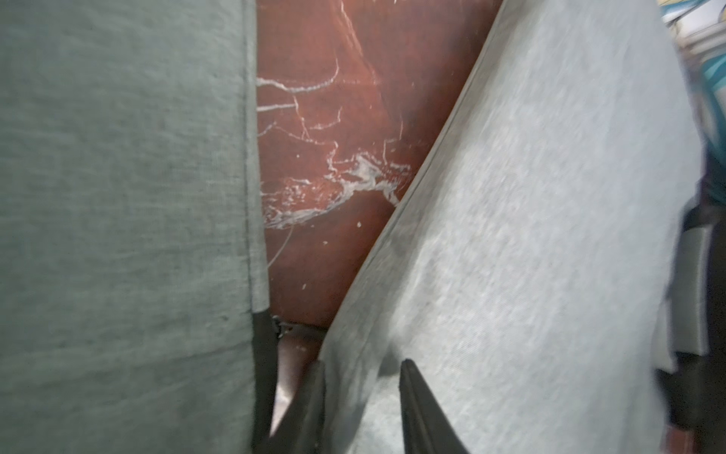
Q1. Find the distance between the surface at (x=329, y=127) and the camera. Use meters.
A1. about 0.124 meters

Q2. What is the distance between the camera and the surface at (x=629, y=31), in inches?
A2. about 5.7 inches

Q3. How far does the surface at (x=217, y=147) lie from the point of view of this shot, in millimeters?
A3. about 84 millimeters

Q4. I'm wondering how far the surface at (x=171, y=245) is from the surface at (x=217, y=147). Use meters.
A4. about 0.032 meters

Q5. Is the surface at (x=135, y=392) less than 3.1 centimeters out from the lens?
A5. no

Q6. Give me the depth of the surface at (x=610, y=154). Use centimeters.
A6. about 14.3 centimeters

